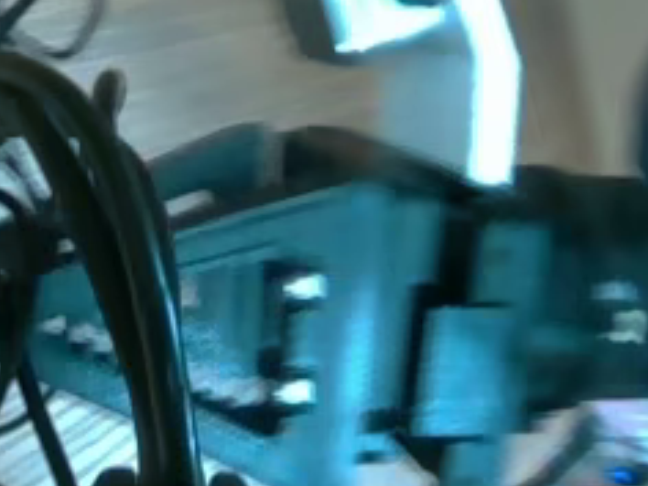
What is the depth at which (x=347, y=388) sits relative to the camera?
0.17 meters

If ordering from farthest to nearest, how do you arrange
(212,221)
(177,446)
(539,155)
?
(539,155), (212,221), (177,446)

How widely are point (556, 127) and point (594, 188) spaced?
22.84 inches

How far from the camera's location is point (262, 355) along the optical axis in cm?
17.2

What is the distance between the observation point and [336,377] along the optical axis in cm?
17.1

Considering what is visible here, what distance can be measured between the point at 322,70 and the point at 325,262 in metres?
0.34

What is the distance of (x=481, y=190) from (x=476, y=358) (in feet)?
0.11

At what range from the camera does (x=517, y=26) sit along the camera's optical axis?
0.73 m

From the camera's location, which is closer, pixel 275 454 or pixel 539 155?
pixel 275 454

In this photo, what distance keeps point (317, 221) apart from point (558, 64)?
0.68 m

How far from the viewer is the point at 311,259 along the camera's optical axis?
0.549 feet

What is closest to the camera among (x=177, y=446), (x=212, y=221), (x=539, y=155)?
(x=177, y=446)

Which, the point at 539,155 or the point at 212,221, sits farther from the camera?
the point at 539,155

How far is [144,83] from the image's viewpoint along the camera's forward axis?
0.38 meters

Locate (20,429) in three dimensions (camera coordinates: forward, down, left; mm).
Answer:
(317, 69, 111)

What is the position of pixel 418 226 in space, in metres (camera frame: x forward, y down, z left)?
(0.172, -0.003, -0.017)

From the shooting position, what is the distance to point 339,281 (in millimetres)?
168

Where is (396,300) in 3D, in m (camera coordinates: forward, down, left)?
(0.172, 0.011, -0.013)

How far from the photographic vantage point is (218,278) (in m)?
0.17

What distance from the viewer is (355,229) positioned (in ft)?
0.55

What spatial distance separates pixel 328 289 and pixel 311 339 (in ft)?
0.03

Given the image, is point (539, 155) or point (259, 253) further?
point (539, 155)

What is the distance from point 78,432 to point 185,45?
18.0 centimetres
